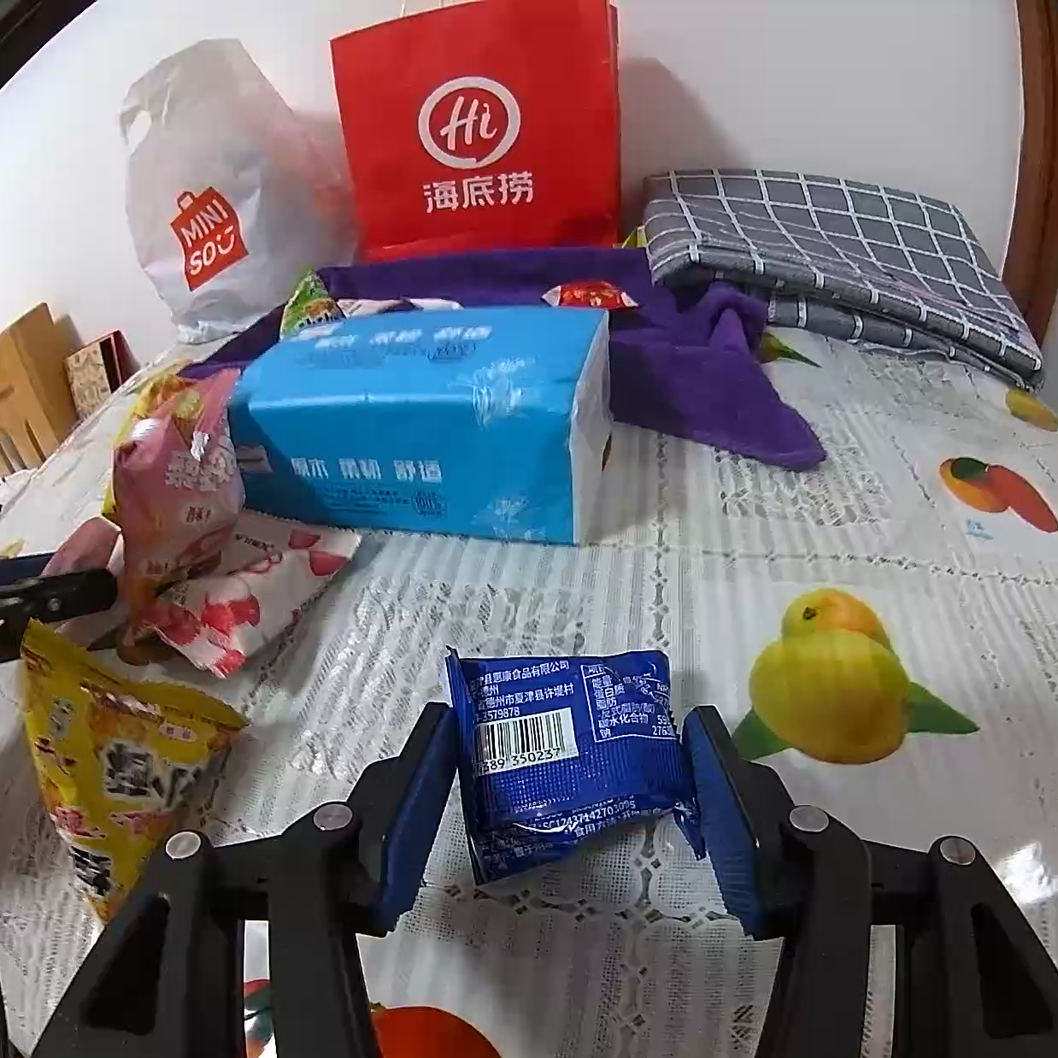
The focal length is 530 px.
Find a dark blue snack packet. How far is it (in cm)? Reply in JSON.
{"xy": [570, 753], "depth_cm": 10.3}
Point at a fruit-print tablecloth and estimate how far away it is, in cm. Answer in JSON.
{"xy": [946, 531], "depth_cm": 18.2}
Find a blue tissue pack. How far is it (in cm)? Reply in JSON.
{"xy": [425, 428], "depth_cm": 15.7}
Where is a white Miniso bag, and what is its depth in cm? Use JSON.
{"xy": [220, 197], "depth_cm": 29.3}
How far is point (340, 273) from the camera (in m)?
0.373
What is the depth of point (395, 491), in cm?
17.7
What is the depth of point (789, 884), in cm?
6.3
